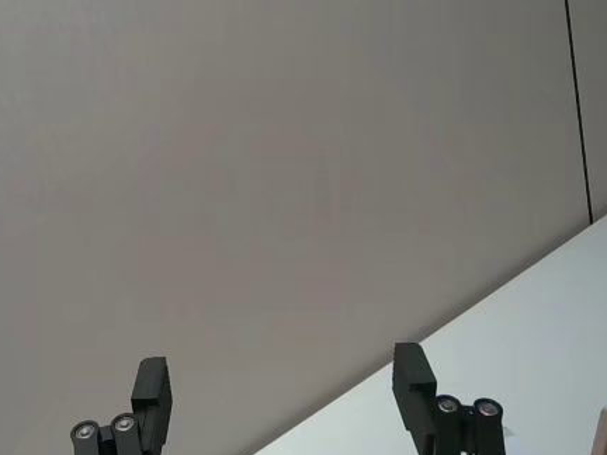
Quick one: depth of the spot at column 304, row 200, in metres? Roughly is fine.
About 0.38 m
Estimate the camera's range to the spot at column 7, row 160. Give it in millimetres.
About 269 mm
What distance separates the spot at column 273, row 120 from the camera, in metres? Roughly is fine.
About 0.35 m
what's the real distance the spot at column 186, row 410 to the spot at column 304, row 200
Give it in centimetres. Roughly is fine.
About 16 cm
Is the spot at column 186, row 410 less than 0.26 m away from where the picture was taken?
No
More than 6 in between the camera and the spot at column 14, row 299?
Yes
